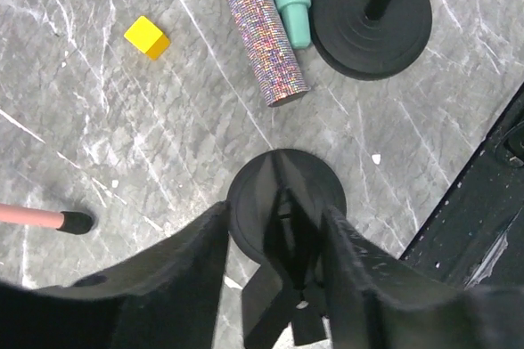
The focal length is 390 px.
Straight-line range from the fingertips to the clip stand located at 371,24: 0.261 m.
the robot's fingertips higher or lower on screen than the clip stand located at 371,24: Lower.
